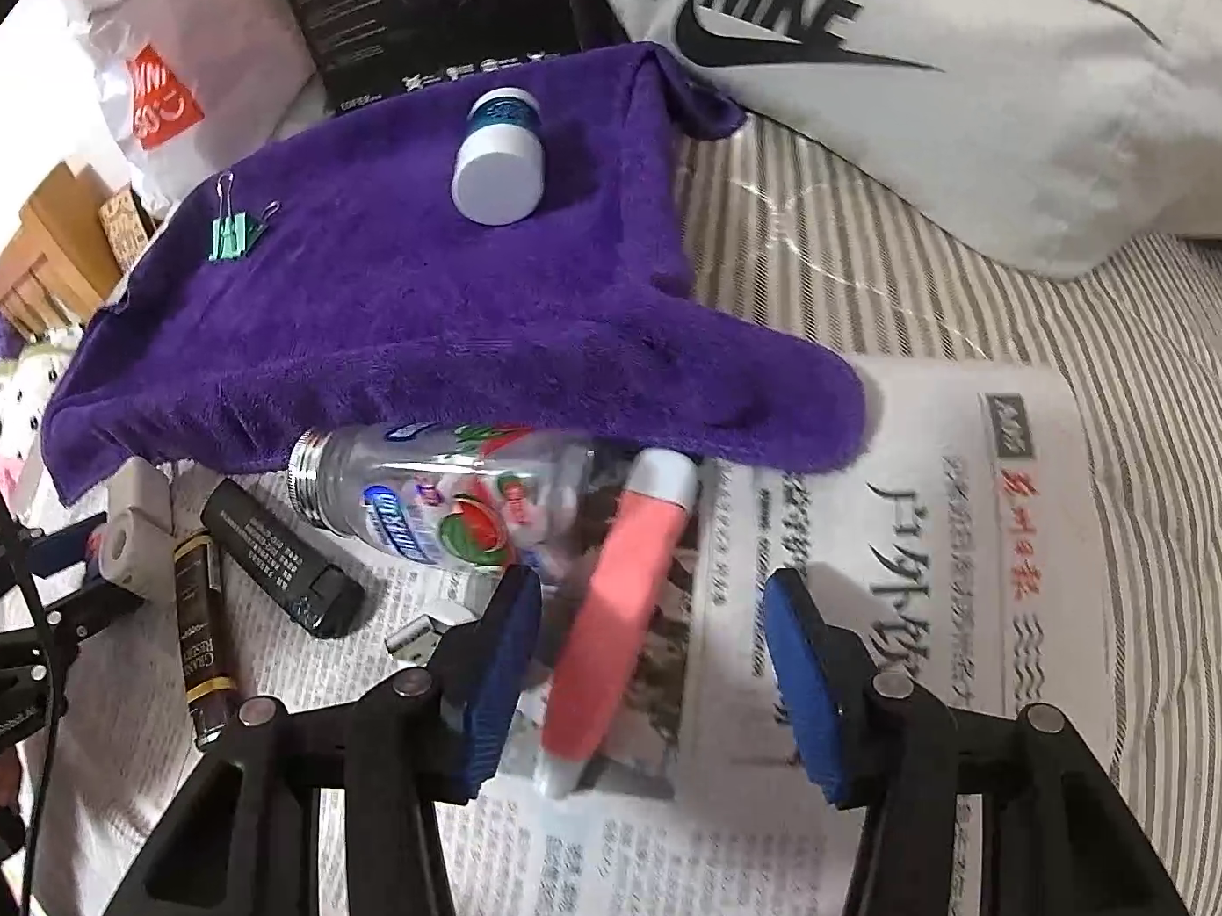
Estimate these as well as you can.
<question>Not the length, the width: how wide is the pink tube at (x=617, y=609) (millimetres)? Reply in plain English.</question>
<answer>Measured across, the pink tube at (x=617, y=609) comes to 16 millimetres.</answer>
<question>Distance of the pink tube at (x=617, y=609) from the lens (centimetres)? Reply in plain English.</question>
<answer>Along the camera's viewing axis, the pink tube at (x=617, y=609) is 11.6 centimetres out.</answer>
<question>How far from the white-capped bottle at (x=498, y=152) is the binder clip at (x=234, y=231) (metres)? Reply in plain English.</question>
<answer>From the binder clip at (x=234, y=231) to the white-capped bottle at (x=498, y=152) it is 0.198 metres.</answer>
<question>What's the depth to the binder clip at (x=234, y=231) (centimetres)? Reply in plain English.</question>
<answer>The range from the camera to the binder clip at (x=234, y=231) is 23.1 centimetres.</answer>
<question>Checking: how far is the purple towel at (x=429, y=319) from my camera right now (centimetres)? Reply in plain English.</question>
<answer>The camera is separated from the purple towel at (x=429, y=319) by 18.2 centimetres.</answer>
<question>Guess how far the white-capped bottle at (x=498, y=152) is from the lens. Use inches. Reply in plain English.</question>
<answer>The white-capped bottle at (x=498, y=152) lies at roughly 6.9 inches from the camera.</answer>
